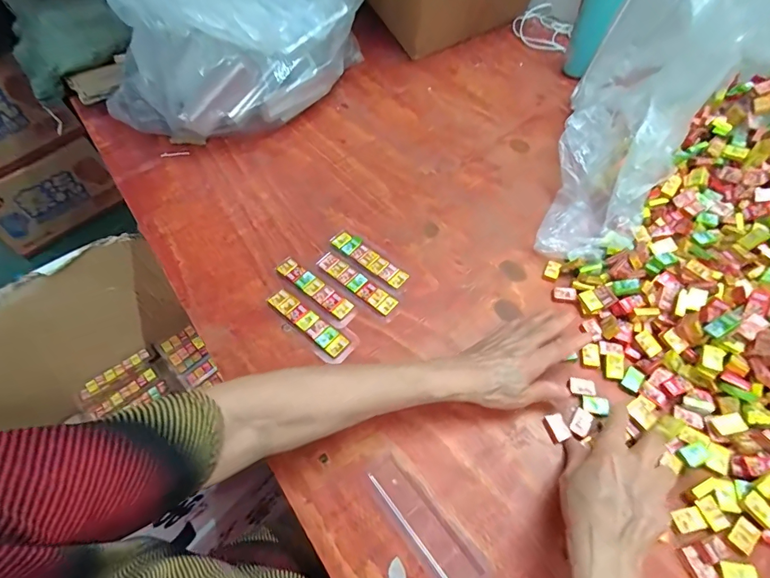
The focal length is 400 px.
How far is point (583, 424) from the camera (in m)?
0.395
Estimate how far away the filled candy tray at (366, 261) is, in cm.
52.9
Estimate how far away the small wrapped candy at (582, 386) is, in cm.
41.9
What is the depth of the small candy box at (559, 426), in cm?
39.8
